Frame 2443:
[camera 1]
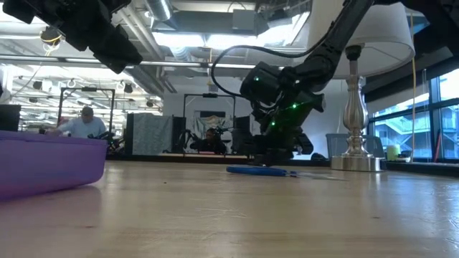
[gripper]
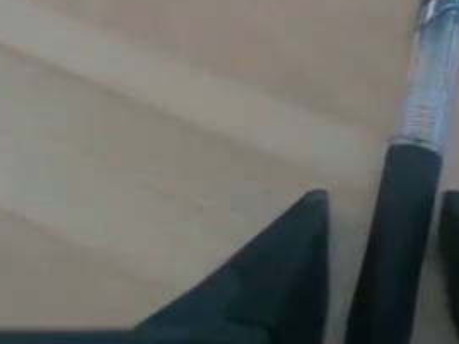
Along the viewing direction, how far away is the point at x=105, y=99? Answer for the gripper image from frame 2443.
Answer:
approximately 12.5 cm
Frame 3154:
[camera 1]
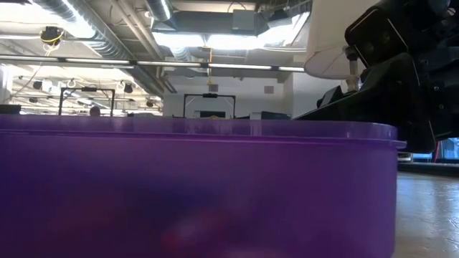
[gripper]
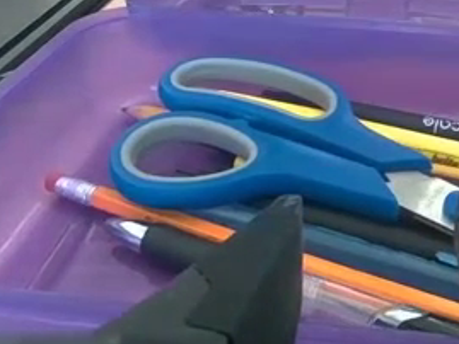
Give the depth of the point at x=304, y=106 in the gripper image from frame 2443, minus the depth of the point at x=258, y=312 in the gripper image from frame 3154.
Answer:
4.7 cm
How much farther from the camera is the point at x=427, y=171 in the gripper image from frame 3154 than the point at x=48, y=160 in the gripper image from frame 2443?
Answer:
4.1 cm
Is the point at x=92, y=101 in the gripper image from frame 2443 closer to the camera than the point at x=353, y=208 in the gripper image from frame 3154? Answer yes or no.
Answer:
yes
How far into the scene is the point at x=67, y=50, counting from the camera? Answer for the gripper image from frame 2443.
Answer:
approximately 13.2 cm
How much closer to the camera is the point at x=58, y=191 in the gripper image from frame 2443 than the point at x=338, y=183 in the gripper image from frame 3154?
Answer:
3.9 cm
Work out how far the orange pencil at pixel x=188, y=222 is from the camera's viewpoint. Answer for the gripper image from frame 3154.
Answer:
approximately 16.4 cm
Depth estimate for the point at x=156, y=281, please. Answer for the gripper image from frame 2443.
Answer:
approximately 10.8 cm
